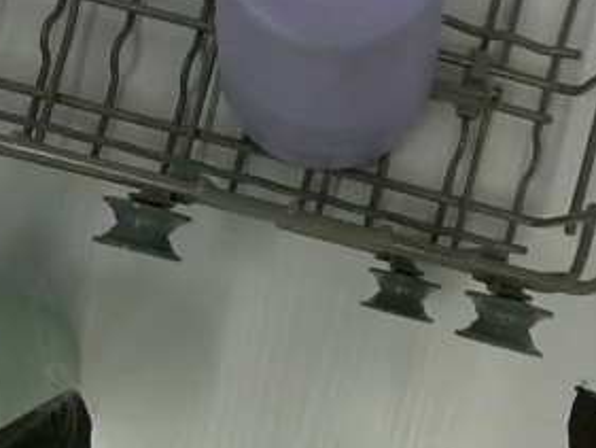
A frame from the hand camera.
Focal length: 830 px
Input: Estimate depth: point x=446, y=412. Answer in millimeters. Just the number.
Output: 344
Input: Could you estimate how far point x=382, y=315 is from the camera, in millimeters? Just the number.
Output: 347
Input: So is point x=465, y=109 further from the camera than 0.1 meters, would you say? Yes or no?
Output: Yes
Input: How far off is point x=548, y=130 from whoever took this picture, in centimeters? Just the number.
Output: 35.0
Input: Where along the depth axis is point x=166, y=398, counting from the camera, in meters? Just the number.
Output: 0.346
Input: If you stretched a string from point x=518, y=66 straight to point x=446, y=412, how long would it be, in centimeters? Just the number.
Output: 14.9
